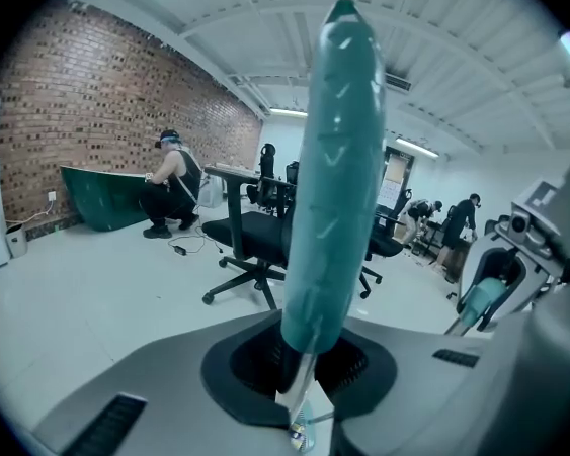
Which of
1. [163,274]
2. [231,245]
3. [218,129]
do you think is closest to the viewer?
[231,245]

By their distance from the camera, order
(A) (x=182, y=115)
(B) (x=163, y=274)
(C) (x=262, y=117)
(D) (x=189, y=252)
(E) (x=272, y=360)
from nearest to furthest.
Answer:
(E) (x=272, y=360) → (B) (x=163, y=274) → (D) (x=189, y=252) → (A) (x=182, y=115) → (C) (x=262, y=117)

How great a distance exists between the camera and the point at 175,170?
117.6cm

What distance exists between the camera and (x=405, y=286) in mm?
1408

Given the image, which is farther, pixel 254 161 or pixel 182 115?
pixel 254 161

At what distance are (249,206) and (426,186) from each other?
5.119 metres

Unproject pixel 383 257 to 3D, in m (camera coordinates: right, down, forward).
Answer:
(1.568, 0.462, 2.152)

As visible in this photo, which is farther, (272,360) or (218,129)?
(218,129)

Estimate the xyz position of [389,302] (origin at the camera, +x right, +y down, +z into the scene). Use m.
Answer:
(0.918, 0.660, 1.096)

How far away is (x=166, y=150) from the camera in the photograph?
118.9cm

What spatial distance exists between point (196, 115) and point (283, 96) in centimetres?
223.1

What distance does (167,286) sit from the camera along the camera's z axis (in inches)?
31.61

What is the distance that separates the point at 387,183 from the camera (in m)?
4.132

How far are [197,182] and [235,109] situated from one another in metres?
2.838

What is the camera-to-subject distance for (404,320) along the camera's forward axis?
2.962 feet

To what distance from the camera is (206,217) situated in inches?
83.97

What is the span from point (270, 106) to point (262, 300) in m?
4.824

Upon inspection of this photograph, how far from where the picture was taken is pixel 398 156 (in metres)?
3.793

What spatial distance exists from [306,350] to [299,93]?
4234mm

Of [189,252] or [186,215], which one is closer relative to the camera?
[189,252]

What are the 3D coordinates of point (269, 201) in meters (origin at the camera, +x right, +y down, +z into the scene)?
(-0.208, -0.361, 2.076)

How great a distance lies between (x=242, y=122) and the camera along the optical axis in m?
3.442

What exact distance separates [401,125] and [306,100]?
2477mm
